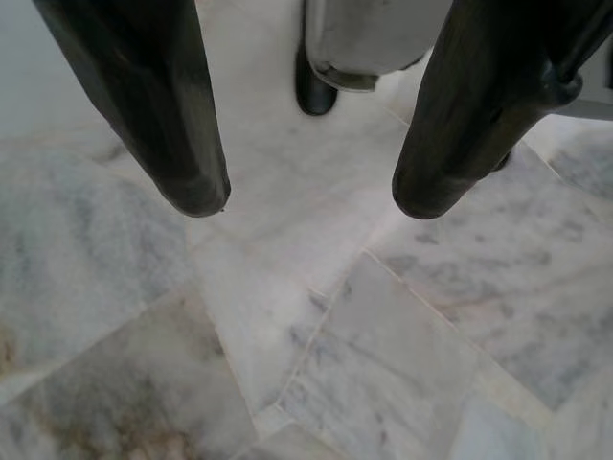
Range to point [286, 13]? Approx. 57.8 cm.
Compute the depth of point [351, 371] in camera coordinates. Approx. 67.1 cm.
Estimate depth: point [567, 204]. Approx. 64.8 cm.
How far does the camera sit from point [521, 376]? Approx. 69.0 cm.
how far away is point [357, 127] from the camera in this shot Approx. 61.2 cm.
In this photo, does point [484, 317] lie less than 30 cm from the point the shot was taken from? No.
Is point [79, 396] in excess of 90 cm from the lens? No.
